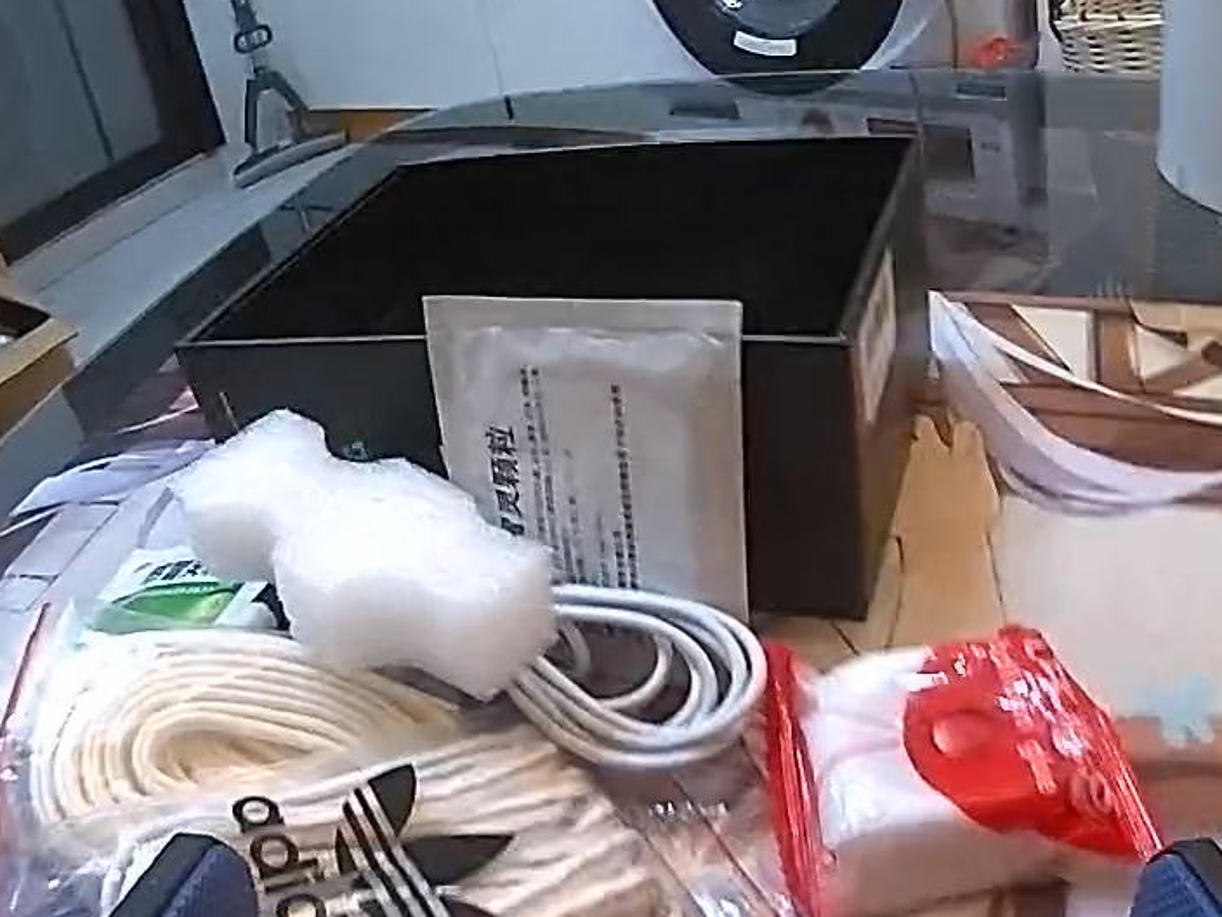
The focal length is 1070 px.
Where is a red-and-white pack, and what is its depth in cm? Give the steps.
Position in the image: (939, 773)
Endpoints: (772, 796), (1108, 716)
Apparent size = sqrt((1108 - 772)**2 + (796 - 716)**2) = 345 px
Physical size ~ 6.4 cm
Distance from the camera = focal length * physical size / apparent size = 1070 * 6.4 / 345 = 19.8 cm
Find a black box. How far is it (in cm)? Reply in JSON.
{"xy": [804, 231], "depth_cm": 30.4}
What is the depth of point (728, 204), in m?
0.31
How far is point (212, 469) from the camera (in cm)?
21.7
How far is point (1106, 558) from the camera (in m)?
0.25
